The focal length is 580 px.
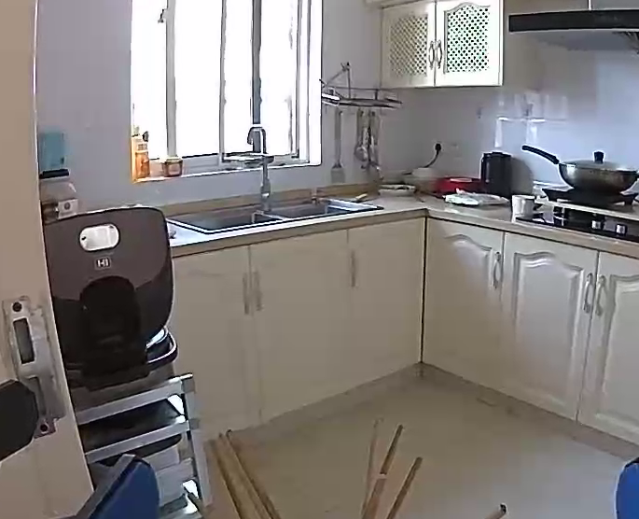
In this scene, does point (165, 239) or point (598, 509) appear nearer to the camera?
point (165, 239)

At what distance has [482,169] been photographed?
101.28 inches

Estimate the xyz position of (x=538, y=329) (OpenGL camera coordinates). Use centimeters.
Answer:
(79.3, -25.1, -197.2)

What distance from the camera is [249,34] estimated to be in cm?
242.8

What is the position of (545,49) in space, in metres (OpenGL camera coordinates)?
(0.958, 0.935, -2.263)

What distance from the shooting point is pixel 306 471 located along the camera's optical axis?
5.867ft

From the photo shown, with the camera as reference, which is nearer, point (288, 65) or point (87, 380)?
point (87, 380)

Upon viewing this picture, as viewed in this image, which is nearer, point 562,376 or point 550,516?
point 550,516

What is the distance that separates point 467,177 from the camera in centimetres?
275.3

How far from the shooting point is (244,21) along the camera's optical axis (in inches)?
94.54

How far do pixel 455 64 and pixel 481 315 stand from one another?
1113 mm

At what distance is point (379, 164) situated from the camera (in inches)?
113.45

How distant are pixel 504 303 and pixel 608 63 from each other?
1080mm

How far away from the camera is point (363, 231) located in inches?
84.29

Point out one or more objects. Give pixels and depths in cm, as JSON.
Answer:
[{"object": "dark appliance", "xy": [107, 289], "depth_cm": 92.5}]

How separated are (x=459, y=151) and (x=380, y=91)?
1.641ft

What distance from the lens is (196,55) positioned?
2295mm

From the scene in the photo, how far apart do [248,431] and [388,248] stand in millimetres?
875
